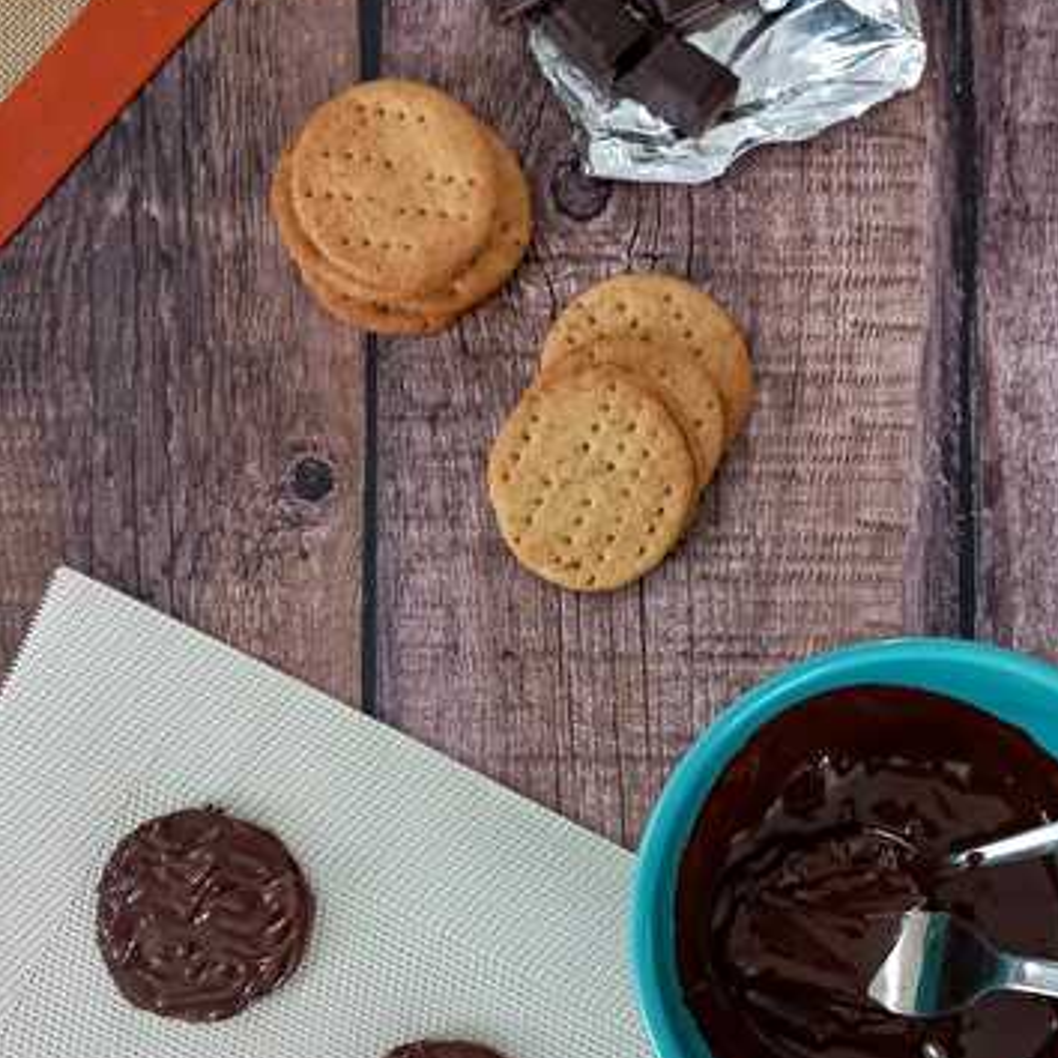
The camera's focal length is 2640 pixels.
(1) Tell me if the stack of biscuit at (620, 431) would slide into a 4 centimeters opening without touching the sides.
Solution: no
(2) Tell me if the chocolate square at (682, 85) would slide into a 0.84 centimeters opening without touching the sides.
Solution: no
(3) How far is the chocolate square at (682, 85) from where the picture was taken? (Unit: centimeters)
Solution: 69.6 centimeters
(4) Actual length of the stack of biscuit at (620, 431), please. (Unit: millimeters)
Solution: 87 millimeters
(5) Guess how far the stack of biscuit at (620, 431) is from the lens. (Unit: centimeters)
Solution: 69.7 centimeters
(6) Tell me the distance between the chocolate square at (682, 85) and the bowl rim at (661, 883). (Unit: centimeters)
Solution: 21.5 centimeters
